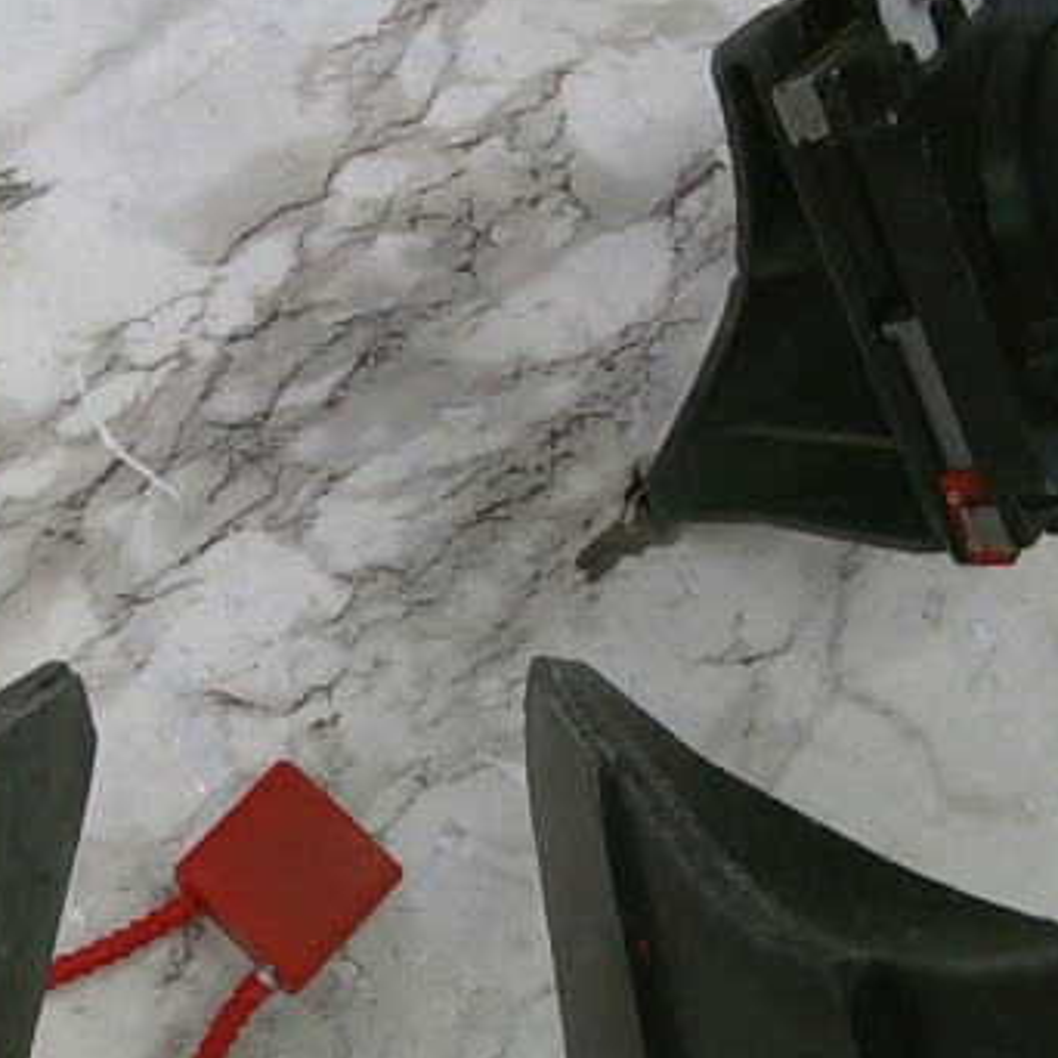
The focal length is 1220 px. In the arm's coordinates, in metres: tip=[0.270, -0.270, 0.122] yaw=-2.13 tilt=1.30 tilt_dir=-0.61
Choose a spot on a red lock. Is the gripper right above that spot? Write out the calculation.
Red lock: pixel (292, 877)
Going straight down, the gripper lands at: (235, 827)
Error right in the image: about 0.011 m
Error up in the image: about -0.010 m
Image right, in the arm's axes = (cos(yaw), sin(yaw)) = (cos(-2.13), sin(-2.13)) = (-0.531, -0.848)
Image up, in the arm's axes = (-sin(yaw), cos(yaw)) = (0.848, -0.531)
Move = error right * image right + error up * image up = 0.011 * (-0.531, -0.848) + (-0.010) * (0.848, -0.531) = (-0.014, -0.004) m
Goal = tip + move = (0.270, -0.270) + (-0.014, -0.004) = (0.256, -0.274) m
Distance to move = sqrt((-0.014)^2 + (-0.004)^2) = 0.015 m
Lined up (within 0.02 m)? 0.015 < 0.02, so yes
